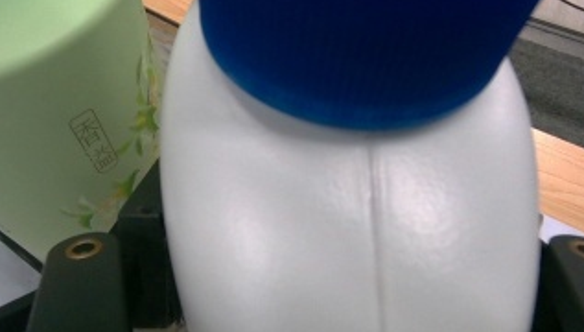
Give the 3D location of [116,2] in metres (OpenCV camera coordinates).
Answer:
(-0.043, -0.040, 0.095)

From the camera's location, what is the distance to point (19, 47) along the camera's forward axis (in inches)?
3.15

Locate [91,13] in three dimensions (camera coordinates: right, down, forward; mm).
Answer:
(-46, -35, 88)

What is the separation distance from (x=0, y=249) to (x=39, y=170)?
0.187m

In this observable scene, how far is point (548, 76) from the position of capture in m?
1.251

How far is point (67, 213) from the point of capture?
12.2 cm

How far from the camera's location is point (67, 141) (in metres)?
0.101

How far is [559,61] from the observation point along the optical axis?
1286mm

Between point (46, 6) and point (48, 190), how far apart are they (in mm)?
52

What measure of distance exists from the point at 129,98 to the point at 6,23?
0.036 m

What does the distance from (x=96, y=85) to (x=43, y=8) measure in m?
0.021

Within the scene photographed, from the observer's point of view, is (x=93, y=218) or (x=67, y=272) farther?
(x=93, y=218)

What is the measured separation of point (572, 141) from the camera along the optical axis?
1121mm

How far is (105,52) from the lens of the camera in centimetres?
9.6

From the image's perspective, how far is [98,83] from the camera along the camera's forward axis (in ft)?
0.321

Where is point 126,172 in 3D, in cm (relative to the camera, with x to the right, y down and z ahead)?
(-5.3, 0.2, 12.6)

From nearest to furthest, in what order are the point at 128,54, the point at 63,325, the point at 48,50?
1. the point at 63,325
2. the point at 48,50
3. the point at 128,54

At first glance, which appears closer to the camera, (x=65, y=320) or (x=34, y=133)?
(x=65, y=320)

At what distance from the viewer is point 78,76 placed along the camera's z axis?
9.1cm

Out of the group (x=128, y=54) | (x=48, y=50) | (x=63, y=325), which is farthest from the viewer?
(x=128, y=54)

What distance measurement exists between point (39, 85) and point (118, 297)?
0.174 feet

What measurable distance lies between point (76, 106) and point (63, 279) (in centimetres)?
4.8

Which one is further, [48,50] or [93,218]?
[93,218]
